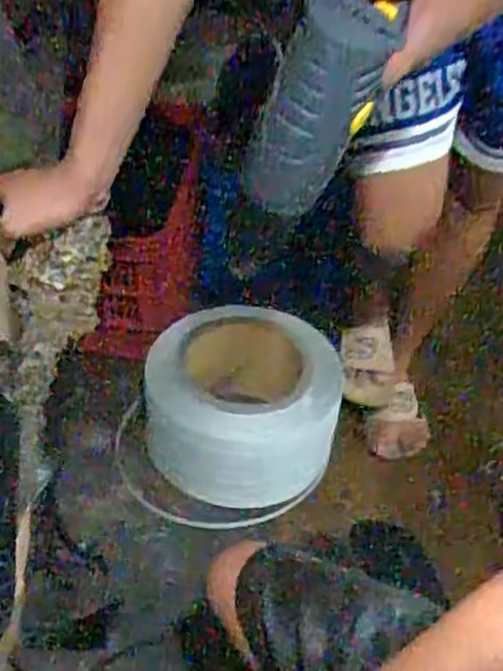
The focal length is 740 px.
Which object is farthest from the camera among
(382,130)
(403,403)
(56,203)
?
(403,403)

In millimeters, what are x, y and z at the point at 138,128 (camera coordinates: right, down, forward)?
(-100, -176, 652)

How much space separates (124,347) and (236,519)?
0.611 m

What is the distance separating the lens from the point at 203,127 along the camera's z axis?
659 millimetres

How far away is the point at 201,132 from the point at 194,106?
45 mm

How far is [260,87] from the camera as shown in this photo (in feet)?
1.952

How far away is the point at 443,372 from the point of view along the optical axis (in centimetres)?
124.8

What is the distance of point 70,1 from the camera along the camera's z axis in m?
0.506

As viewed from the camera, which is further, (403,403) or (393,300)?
(403,403)

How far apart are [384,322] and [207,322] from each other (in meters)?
0.301

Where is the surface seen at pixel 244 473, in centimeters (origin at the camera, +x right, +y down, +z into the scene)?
(-1.2, 23.2, 121.6)

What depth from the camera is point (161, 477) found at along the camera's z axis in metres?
1.199

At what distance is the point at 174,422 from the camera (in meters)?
1.154

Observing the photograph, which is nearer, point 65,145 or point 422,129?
point 65,145

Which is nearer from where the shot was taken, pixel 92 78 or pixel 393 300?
pixel 92 78

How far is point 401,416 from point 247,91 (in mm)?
880

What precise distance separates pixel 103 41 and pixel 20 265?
0.677ft

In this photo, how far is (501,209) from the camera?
1118 mm

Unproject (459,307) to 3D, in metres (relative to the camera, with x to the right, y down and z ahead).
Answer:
(0.309, -0.036, 1.175)

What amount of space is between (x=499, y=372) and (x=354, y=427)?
27.5cm

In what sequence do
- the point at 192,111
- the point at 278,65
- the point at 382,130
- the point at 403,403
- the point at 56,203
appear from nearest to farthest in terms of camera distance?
1. the point at 278,65
2. the point at 192,111
3. the point at 56,203
4. the point at 382,130
5. the point at 403,403

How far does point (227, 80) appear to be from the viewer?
1.900ft

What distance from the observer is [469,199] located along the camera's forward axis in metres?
1.085
